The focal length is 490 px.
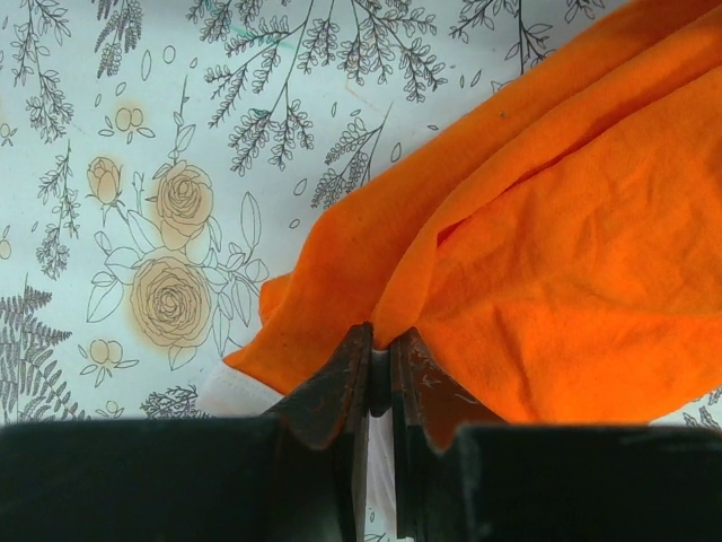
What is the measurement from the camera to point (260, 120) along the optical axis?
17.9cm

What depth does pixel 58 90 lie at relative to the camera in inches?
8.24

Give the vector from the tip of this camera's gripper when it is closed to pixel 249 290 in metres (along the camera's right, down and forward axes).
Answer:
(-0.050, -0.013, 0.037)

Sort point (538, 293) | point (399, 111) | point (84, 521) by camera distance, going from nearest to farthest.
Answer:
point (84, 521)
point (538, 293)
point (399, 111)

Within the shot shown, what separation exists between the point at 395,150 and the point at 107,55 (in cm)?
12.6

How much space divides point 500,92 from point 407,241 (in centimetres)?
5.0

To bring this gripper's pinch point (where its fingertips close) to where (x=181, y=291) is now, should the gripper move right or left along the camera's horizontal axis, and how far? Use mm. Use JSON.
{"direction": "left", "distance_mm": 79}

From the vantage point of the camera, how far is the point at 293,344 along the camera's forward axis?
0.166m

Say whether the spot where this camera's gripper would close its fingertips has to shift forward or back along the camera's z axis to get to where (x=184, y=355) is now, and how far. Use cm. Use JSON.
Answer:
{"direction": "forward", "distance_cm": 5.0}

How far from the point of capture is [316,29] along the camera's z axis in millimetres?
169

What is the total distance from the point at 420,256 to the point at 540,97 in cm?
5.5

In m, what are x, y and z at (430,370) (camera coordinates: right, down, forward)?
(0.015, 0.021, 0.100)

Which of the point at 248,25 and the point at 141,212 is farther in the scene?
the point at 141,212

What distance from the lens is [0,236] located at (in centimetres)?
22.8

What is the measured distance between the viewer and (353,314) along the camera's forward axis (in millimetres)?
159

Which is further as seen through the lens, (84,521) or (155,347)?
(155,347)

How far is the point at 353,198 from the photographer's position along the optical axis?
5.90 inches

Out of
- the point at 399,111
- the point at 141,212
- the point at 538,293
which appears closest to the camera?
the point at 538,293

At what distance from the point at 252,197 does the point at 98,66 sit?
8.7cm

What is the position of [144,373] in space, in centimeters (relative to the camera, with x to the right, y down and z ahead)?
(-8.9, 4.2, 20.7)

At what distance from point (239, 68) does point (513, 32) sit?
0.097m

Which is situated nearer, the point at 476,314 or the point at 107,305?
the point at 476,314

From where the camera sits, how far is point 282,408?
83 mm

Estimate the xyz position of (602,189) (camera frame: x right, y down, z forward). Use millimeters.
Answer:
(61, -20, 117)

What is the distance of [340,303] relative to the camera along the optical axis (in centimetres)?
15.9

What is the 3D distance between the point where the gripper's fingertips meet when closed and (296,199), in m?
0.062

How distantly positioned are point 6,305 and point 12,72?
10.2 cm
